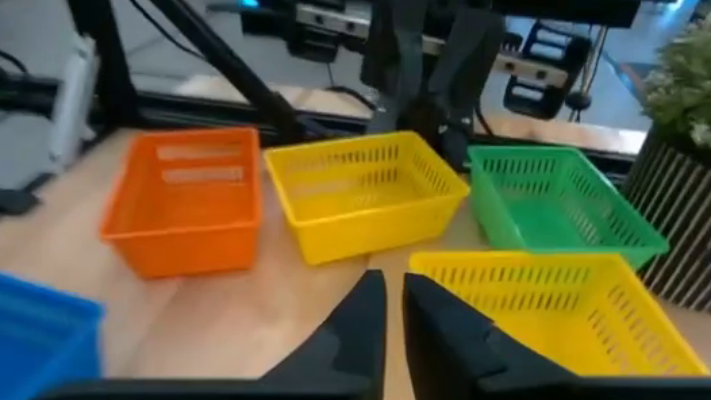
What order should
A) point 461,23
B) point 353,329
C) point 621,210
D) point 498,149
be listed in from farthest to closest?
point 498,149
point 621,210
point 461,23
point 353,329

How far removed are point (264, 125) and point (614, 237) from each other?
0.379 metres

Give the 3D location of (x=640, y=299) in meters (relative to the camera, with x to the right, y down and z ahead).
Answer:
(0.186, 0.065, 0.284)

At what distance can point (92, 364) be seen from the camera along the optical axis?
249 millimetres

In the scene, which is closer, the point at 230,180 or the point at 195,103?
the point at 230,180

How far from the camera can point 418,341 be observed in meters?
0.090

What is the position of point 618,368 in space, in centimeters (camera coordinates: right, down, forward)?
(17.8, 11.4, 29.2)

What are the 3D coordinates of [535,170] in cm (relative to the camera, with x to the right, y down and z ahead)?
(18.1, -2.9, 44.2)

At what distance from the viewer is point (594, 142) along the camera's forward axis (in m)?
0.550

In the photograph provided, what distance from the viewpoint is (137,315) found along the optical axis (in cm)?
31.5

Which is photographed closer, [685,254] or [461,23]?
[461,23]

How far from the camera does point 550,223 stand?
42.4cm

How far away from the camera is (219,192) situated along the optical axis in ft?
1.417

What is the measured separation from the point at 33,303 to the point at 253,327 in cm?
13.4

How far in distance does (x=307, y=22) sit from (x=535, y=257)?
22.2cm

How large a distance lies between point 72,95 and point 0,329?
27.0 cm

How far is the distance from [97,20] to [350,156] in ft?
1.001

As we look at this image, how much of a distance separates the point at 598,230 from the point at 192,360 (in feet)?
1.130

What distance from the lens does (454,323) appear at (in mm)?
76

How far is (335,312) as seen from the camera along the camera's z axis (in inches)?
3.18

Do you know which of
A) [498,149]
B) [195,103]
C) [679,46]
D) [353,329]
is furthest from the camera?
[195,103]

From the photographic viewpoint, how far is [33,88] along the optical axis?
572 mm

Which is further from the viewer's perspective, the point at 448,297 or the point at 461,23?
the point at 461,23
